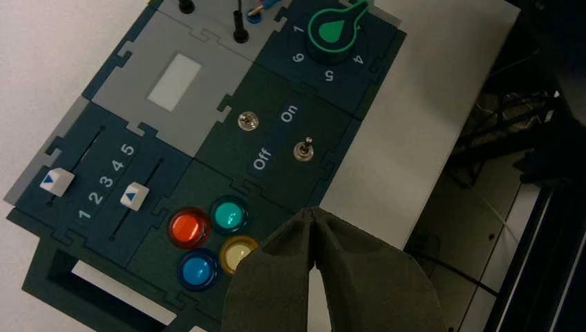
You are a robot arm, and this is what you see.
From the lens, the surface at [395, 80] is about 37.1 cm away.
Relative to the camera, the surface at [322, 26] sits at a depth of 25.4 cm.
The distance from the camera to the surface at [182, 192] is 24.4 cm.
The range from the camera to the surface at [195, 158] is 24.9 cm.
Between the surface at [383, 72] and the surface at [72, 88], the one that comes first in depth is the surface at [383, 72].
The camera's distance to the surface at [314, 81] comes out to 26.8 cm.
The real-world distance between the surface at [72, 88] and the surface at [182, 192] is approximately 21.8 cm.
